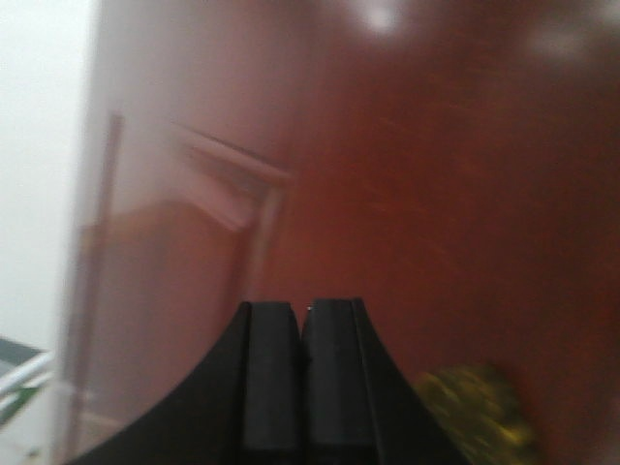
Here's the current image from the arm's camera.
The camera is separated from the point at (473,230) by 8.2 inches.
The camera is separated from the point at (495,108) by 8.0 inches.
The camera is separated from the point at (556,208) by 7.3 inches.
The camera is separated from the point at (369,425) by 2.8 inches.
The camera is separated from the point at (364,341) by 3.7 inches.
The camera is separated from the point at (509,409) by 7.2 inches.
distance from the point at (509,409) to the point at (495,108) is roughly 4.7 inches
